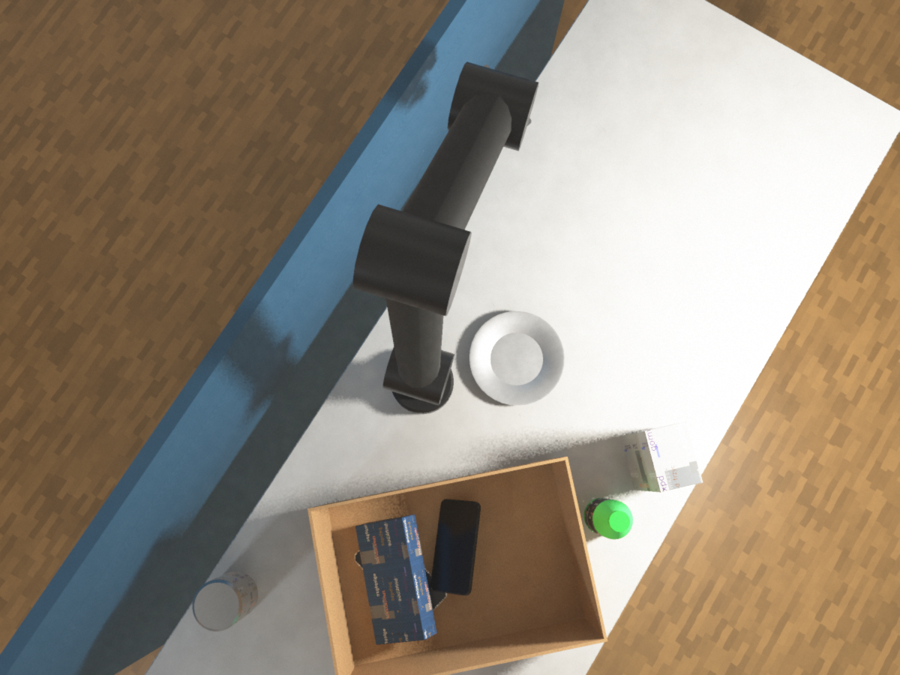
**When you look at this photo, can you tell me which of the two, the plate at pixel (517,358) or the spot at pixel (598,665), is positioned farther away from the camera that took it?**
The spot at pixel (598,665).

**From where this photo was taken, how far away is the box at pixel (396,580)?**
1.28 meters.

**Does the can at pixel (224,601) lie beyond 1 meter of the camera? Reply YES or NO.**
YES.

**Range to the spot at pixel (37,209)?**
2.12 meters.

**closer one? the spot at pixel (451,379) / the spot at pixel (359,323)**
The spot at pixel (451,379).

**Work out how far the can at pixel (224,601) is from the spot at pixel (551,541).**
0.51 meters.

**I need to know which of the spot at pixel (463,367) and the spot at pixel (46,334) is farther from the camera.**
The spot at pixel (46,334).

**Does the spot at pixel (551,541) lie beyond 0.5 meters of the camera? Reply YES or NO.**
YES.

